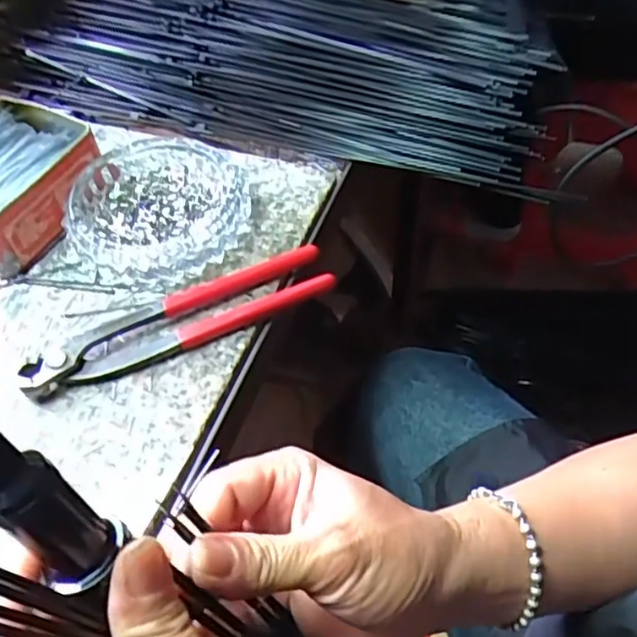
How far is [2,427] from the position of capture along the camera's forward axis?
36.2cm

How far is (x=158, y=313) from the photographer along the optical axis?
1.285ft

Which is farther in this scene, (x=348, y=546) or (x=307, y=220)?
(x=307, y=220)

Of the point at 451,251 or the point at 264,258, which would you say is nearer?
the point at 264,258

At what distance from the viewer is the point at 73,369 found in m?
0.368

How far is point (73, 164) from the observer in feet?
1.512

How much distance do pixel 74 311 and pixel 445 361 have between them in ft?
1.024

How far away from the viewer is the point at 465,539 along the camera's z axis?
25.1 centimetres

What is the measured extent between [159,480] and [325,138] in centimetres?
31.4

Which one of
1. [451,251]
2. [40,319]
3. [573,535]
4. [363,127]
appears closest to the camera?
[573,535]

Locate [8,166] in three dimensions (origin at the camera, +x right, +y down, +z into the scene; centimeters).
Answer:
(-22.4, -11.0, 44.8)

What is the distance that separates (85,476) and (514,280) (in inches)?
49.30

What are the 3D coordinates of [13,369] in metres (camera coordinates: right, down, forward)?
(-0.190, 0.032, 0.388)

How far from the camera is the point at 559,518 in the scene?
0.273 m

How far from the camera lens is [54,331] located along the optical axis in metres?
0.403

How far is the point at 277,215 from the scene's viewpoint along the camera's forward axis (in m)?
0.457

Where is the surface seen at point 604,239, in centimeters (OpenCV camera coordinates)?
(66.3, -18.3, 144.1)

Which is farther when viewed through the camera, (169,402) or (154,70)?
(154,70)

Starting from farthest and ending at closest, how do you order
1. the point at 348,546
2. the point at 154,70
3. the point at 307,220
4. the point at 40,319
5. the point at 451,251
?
the point at 451,251, the point at 154,70, the point at 307,220, the point at 40,319, the point at 348,546

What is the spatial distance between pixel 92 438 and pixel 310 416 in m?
0.935

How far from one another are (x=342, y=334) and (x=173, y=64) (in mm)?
689

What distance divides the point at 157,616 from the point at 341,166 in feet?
1.334

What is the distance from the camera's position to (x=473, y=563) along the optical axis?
9.77 inches
